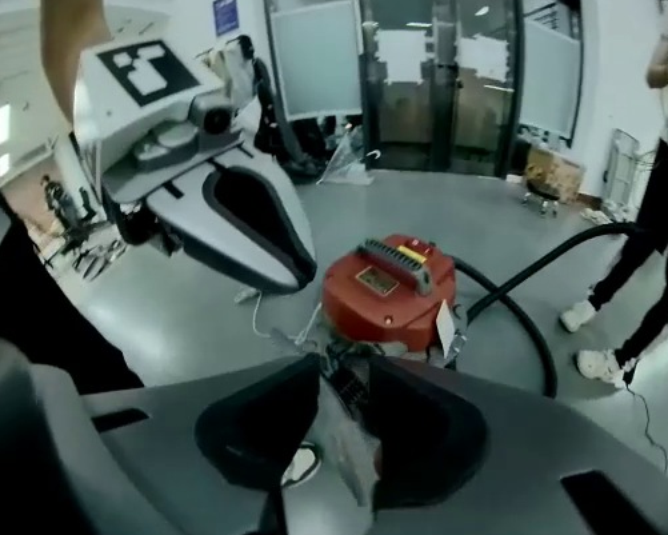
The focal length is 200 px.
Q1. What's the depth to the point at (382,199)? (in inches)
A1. 61.5 in

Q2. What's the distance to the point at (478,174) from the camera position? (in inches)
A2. 75.8 in

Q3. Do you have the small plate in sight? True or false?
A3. false

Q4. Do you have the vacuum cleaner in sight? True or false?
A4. true

